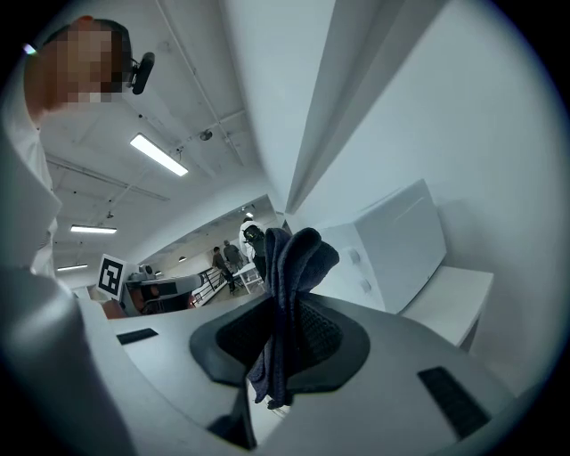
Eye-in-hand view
[request] How far does the spot at (329, 156) lie from the point of view of this shot, in cm? Number only.
[reply] 80.8
[request] Which one is farther, camera-wise: the spot at (360, 291) or the spot at (347, 112)?
[reply] spot at (347, 112)
[request] How far is the spot at (332, 129) from me, looking through this camera, in cm? Number only.
[reply] 64.1
[request] how far apart the spot at (273, 194) and the spot at (360, 291)
[cm] Number only.
[reply] 320.0
[request] Find the depth of the spot at (288, 154). [cm] Number only.
[reply] 105.0
[request] How far do you reckon the spot at (332, 129) is from the spot at (165, 236), in cm? Number only.
[reply] 453.9
[request] Guess how far the spot at (165, 236) is from the lens. [cm] Number only.
[reply] 311.8
